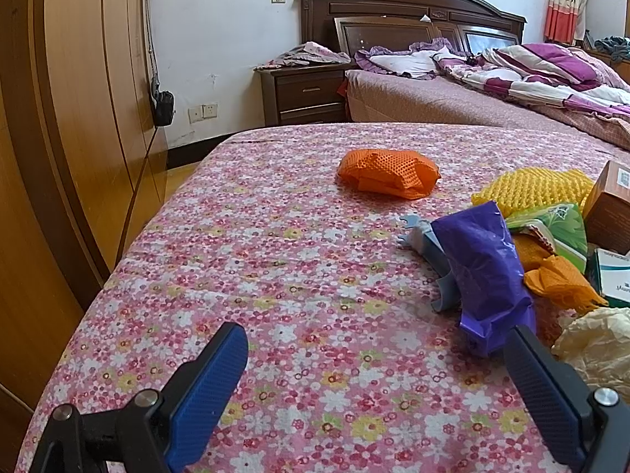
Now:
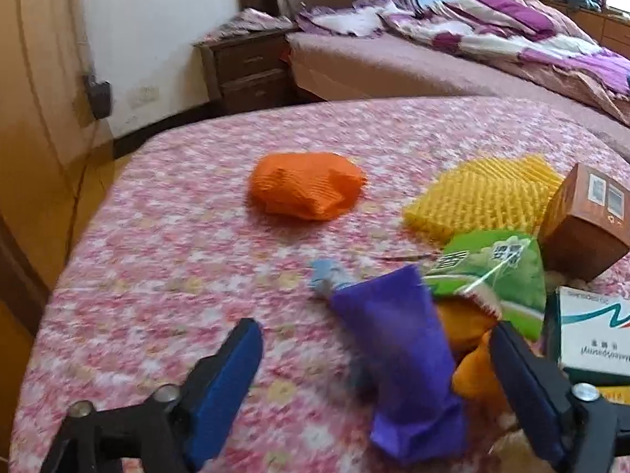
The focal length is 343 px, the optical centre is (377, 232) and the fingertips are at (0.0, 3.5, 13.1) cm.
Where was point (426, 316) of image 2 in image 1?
[503, 235]
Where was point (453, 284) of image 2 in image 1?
[519, 223]
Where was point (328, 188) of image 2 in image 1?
[414, 172]
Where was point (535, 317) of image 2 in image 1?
[579, 257]
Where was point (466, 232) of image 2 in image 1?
[523, 209]
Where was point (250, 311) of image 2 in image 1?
[346, 252]
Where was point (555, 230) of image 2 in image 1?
[593, 207]
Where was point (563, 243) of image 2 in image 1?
[599, 222]
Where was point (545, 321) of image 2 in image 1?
[587, 269]
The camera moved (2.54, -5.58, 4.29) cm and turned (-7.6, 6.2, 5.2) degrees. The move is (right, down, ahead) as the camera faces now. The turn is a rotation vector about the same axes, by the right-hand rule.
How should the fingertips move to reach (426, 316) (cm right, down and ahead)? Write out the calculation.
Match in image 1: (503, 235)
Lens distortion: small
With the camera's turn undone = (503, 235) rotated by (7.6, -6.2, -5.2) degrees = (461, 180)
Disparity in y = 180 - 316 = -136 px
Pixels from centre = 180 - 232 = -52 px
Depth = (focal length * move down - pixels from centre * move ahead) / disparity = (343 * (-5.58) - (-52) * 4.29) / (-136) = (-1913.94 - (-223.08)) / (-136) = -1690.86 / (-136) = 12.4 cm
Right of the camera = (x - centre x) * depth / focal length = (426 - 377) * 12.4 / 343 = 1.8 cm
Down from the camera = (y - centre y) * depth / focal length = (316 - 232) * 12.4 / 343 = 3.0 cm
From the fingertips = (right, down, depth) - fingertips = (1.8, 3.0, 12.4) - (0.0, 3.5, 13.1) = (1.8, -0.5, -0.7) cm
Between the fingers? yes
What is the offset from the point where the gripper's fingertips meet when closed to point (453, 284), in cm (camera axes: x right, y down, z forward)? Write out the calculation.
Match in image 1: (519, 223)
Lens distortion: small
With the camera's turn undone = (519, 223) rotated by (7.6, -6.2, -5.2) degrees = (476, 167)
Disparity in y = 167 - 284 = -117 px
Pixels from centre = 167 - 232 = -65 px
Depth = (focal length * move down - pixels from centre * move ahead) / disparity = (343 * (-5.58) - (-65) * 4.29) / (-117) = (-1913.94 - (-278.85)) / (-117) = -1635.09 / (-117) = 14.0 cm
Right of the camera: about 3.2 cm
Down from the camera: about 2.2 cm
From the fingertips = (right, down, depth) - fingertips = (3.2, 2.2, 14.0) - (0.0, 3.5, 13.1) = (3.2, -1.3, 0.9) cm
Between the fingers? maybe
